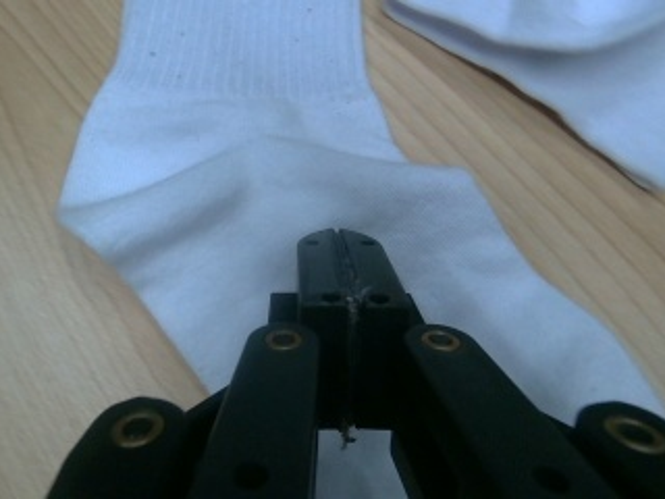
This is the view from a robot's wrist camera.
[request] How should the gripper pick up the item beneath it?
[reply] Pinch a fold of the cloth gently, then lift slowly
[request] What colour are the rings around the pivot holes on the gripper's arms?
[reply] Brassy gold
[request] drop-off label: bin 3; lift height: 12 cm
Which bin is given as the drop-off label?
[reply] Bin 3
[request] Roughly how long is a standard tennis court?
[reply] A standard tennis court is about 23.8 metres long.
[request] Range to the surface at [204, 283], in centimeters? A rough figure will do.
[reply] 11
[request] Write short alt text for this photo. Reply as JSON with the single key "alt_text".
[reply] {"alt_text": "A black robot gripper over a sock lying on a wooden surface, with more cloth at the top right."}
